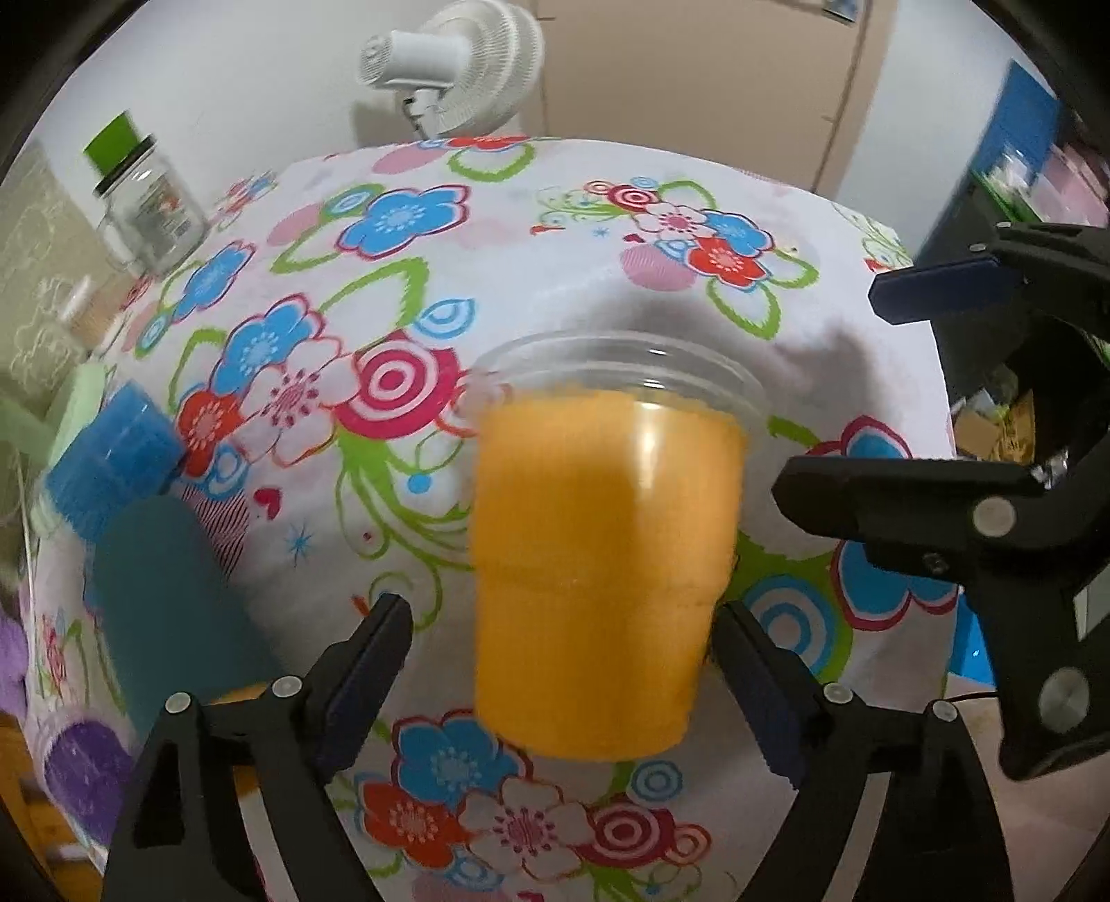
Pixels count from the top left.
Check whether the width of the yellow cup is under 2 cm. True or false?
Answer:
False.
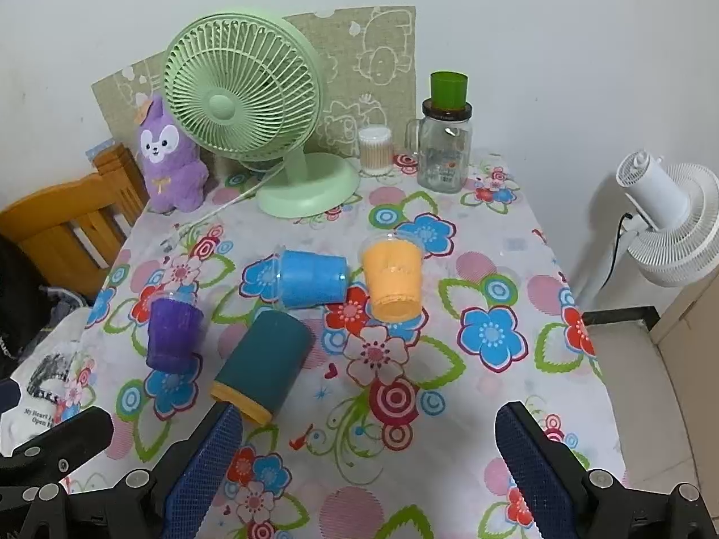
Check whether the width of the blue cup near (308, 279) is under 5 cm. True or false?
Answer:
False.
